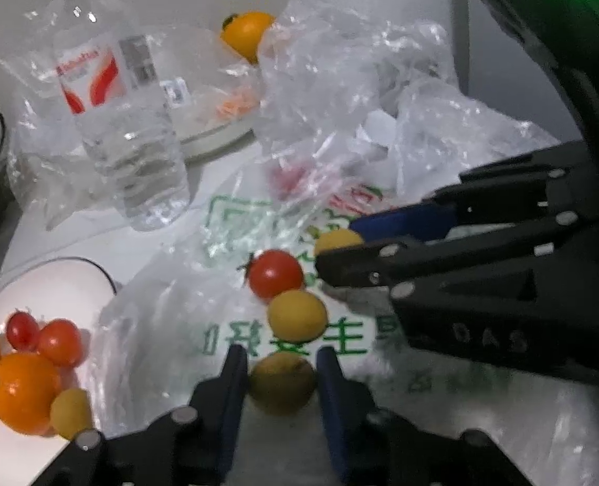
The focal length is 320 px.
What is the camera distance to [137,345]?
10.6 centimetres

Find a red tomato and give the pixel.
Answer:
(275,273)

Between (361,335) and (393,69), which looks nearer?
(361,335)

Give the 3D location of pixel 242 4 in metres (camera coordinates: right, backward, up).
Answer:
(-0.088, -0.440, 0.419)

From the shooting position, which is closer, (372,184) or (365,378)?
(365,378)

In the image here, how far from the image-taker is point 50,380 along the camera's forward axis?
0.350 ft

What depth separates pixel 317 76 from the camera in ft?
0.623

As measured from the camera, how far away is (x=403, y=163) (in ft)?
0.598

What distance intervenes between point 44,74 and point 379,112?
0.257 m

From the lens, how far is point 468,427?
104 mm

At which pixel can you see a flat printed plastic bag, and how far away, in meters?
[439, 409], 0.113 meters

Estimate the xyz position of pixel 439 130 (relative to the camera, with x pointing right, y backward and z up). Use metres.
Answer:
(0.095, -0.196, 0.078)

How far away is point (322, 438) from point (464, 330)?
0.260ft

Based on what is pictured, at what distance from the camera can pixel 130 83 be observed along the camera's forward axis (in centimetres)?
16.9

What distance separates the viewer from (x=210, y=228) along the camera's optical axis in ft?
0.625

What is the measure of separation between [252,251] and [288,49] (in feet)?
0.449

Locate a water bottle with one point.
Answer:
(124, 110)

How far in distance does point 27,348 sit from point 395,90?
11.72 inches

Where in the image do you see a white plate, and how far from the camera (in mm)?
(35, 289), 167 mm

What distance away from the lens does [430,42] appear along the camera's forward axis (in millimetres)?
173

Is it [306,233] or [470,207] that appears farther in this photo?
[306,233]
